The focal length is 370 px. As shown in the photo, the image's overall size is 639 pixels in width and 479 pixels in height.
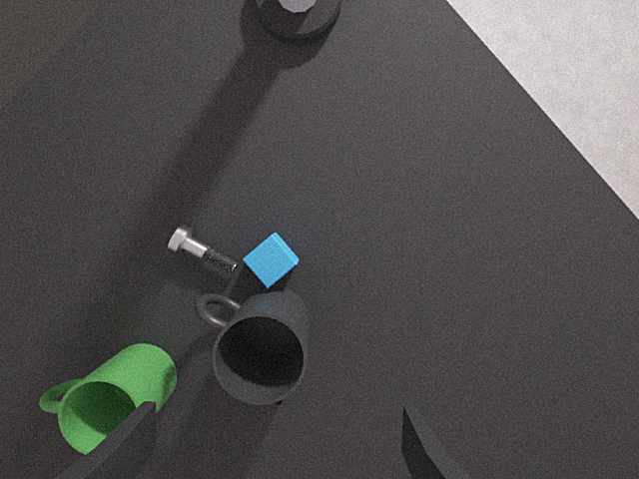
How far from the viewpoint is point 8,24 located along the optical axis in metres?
0.504

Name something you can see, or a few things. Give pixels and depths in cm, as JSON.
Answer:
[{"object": "bolt", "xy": [199, 249], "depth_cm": 38.2}, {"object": "block", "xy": [271, 259], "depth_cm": 36.7}, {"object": "mug", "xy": [260, 343], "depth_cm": 41.0}]

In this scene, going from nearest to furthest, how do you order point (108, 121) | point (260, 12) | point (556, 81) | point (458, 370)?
point (260, 12), point (108, 121), point (458, 370), point (556, 81)

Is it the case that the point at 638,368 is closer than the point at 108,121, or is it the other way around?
the point at 108,121

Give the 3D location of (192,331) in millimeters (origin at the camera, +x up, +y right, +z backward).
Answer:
(-103, -142, -413)

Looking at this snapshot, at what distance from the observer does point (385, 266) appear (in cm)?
40.8

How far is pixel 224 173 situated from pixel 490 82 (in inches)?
11.78

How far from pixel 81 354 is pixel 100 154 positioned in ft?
0.732

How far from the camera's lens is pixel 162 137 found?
395 millimetres

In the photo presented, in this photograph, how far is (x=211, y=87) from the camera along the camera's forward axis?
0.391 meters

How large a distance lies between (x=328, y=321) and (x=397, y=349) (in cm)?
8.4

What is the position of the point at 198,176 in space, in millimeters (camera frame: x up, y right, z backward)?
(68, -130, -398)

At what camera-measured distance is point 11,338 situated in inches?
16.21

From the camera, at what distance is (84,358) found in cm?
41.4

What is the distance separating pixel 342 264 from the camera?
407mm

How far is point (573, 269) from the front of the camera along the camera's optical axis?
1.344 feet

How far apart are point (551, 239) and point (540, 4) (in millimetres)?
1296

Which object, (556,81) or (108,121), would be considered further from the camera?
(556,81)
